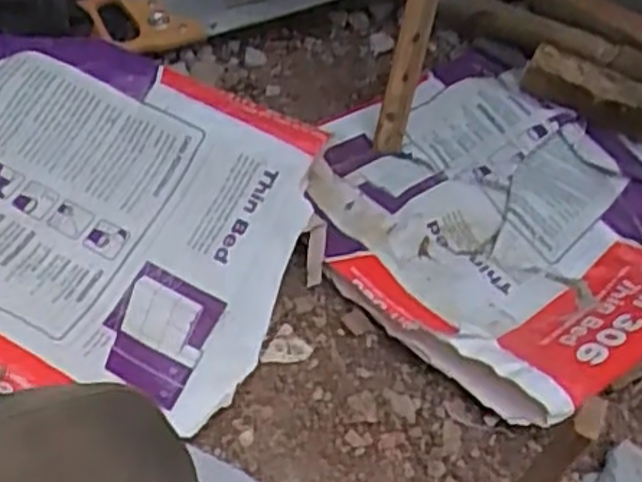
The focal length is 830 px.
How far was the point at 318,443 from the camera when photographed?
0.766 meters

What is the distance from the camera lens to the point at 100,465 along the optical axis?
42.5cm

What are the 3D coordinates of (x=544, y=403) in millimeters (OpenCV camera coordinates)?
(194, 142, 758)

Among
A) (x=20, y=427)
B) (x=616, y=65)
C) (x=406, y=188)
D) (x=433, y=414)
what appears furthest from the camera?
(x=616, y=65)

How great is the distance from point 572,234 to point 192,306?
16.51 inches

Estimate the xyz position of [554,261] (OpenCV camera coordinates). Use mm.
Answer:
(245, 22, 909)

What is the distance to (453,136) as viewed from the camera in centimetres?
99.4

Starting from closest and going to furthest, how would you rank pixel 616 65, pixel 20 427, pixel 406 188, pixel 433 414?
pixel 20 427 < pixel 433 414 < pixel 406 188 < pixel 616 65

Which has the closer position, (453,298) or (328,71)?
(453,298)

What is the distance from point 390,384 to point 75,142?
40.3 cm

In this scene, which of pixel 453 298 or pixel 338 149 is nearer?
pixel 453 298

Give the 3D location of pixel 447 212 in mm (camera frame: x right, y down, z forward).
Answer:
(136, -31, 916)

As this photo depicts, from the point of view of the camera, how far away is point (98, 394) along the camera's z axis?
0.453 metres

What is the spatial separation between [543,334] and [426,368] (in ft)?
0.400

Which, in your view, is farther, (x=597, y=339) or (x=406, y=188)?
(x=406, y=188)

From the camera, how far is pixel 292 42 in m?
1.054

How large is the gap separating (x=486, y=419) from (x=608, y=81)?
1.391 ft

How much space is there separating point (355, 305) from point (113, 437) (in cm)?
42.5

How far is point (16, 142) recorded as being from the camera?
84.9cm

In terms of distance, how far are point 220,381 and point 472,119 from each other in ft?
1.493

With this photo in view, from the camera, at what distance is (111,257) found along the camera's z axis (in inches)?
32.09

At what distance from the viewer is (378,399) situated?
0.795 m

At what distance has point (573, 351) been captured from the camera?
814 mm
